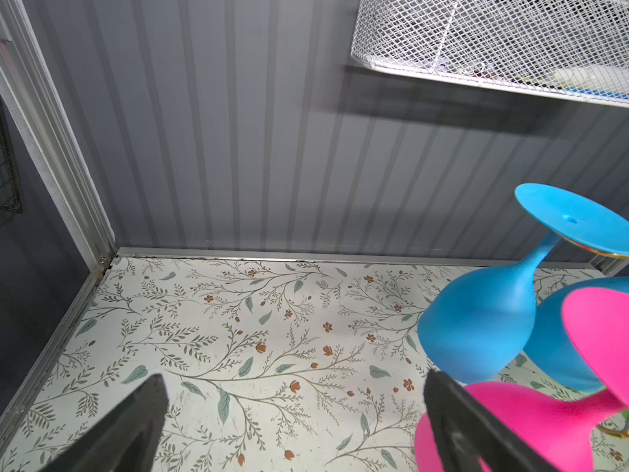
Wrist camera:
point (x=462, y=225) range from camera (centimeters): 62
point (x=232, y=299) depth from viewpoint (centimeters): 46
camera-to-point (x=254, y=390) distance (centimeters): 36
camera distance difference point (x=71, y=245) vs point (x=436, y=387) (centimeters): 35
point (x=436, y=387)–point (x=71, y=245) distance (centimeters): 59
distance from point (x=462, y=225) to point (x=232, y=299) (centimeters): 52
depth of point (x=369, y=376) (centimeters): 40
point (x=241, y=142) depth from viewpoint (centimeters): 43
